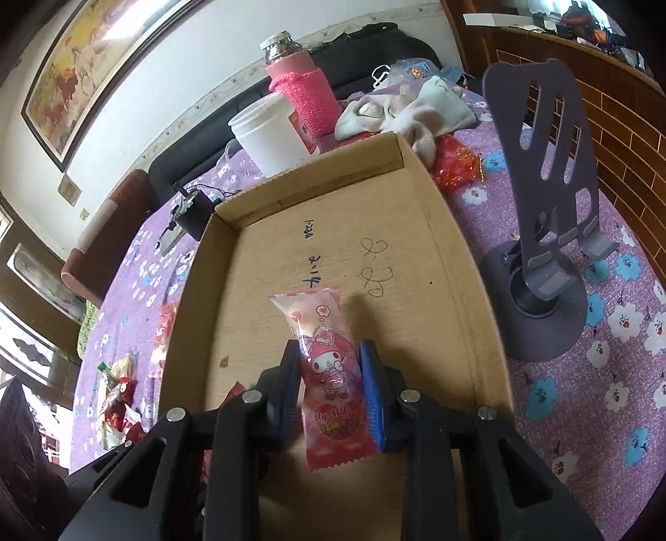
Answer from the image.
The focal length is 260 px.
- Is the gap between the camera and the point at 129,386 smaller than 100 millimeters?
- No
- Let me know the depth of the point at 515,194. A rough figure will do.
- 64 millimeters
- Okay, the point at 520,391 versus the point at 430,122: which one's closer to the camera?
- The point at 520,391
